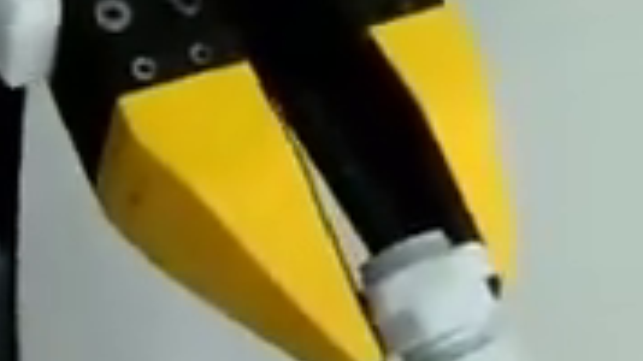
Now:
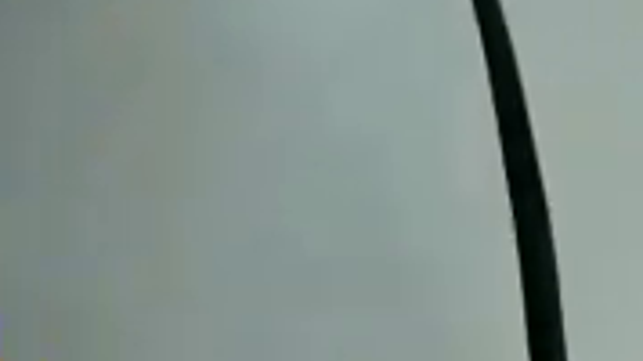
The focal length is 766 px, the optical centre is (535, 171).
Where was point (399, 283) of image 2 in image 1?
hidden
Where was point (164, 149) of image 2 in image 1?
hidden
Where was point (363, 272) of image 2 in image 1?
hidden
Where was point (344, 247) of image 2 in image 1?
hidden
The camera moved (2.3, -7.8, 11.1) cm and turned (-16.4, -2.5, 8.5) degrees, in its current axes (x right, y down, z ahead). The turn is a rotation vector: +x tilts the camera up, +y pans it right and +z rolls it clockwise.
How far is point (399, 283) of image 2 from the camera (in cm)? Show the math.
In image 1: hidden, so can't triangulate
Depth ≈ 22.5 cm
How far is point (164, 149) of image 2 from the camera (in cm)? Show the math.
In image 1: hidden, so can't triangulate
Depth ≈ 24.8 cm
